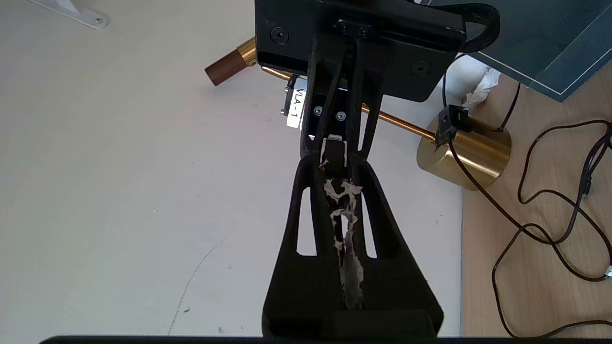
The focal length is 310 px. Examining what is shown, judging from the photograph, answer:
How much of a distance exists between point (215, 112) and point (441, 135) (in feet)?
1.293

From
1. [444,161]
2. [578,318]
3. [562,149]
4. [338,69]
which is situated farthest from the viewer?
[444,161]

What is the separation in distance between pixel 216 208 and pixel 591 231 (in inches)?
19.15

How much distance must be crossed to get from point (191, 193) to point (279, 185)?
0.141 metres

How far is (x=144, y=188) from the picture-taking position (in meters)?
0.454

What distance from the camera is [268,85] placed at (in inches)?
23.16

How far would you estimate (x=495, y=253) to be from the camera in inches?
19.29

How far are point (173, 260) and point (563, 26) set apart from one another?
600mm

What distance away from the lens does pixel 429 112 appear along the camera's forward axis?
0.708m

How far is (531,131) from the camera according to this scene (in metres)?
0.509

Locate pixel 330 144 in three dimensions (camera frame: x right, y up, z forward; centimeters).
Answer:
(0.9, 1.3, 12.3)

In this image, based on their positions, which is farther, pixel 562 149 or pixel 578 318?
pixel 562 149

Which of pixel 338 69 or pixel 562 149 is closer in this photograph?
pixel 338 69

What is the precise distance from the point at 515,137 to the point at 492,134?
0.058 m

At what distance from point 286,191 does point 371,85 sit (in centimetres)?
37.2

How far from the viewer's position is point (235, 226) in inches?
18.62

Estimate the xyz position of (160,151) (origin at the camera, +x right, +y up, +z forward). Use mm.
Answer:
(-225, 40, 476)

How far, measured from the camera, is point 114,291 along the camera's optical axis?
39.2 cm

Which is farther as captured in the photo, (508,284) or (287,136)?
(287,136)

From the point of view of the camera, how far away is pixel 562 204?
408mm

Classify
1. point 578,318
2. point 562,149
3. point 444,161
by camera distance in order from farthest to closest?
1. point 444,161
2. point 562,149
3. point 578,318

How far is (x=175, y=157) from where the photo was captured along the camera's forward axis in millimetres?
487

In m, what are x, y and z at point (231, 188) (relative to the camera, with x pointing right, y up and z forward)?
(-0.120, -0.018, 0.499)
